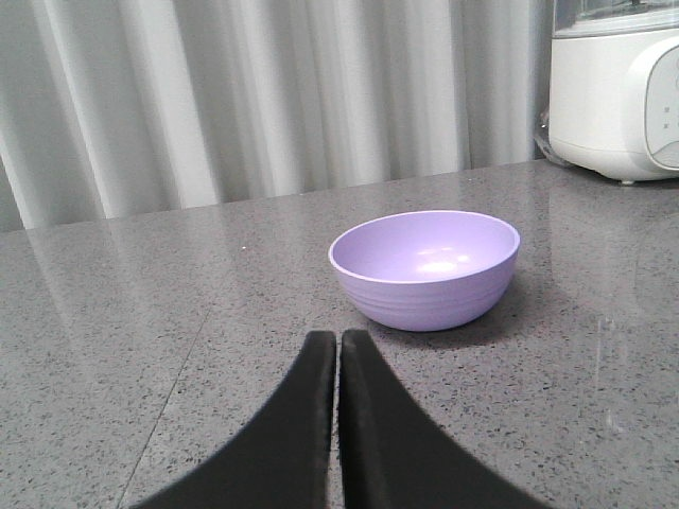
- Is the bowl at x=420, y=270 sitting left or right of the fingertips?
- It's right for the bowl at x=420, y=270.
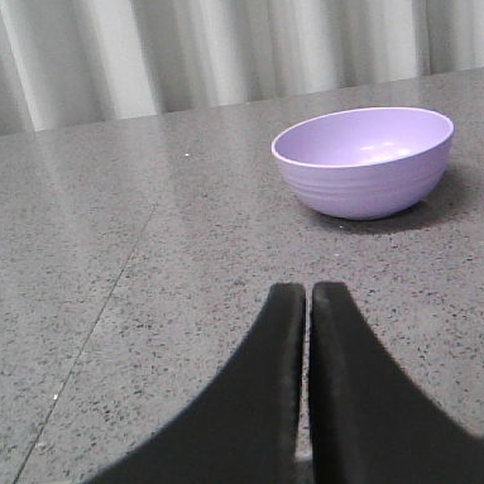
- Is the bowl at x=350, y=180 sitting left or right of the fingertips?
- It's right for the bowl at x=350, y=180.
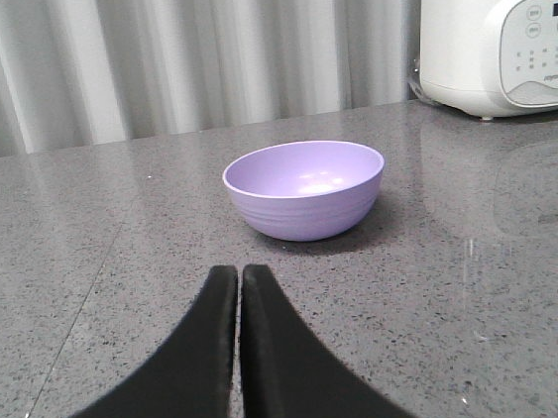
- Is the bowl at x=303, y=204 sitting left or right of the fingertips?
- It's right for the bowl at x=303, y=204.
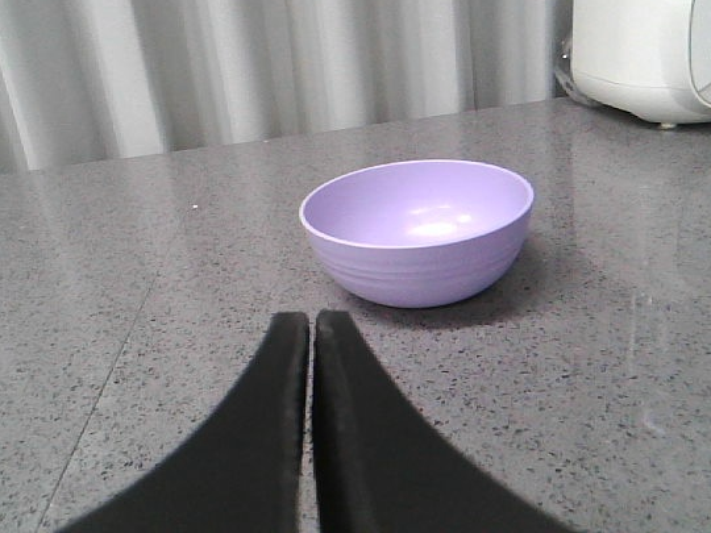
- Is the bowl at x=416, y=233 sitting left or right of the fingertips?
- It's right for the bowl at x=416, y=233.
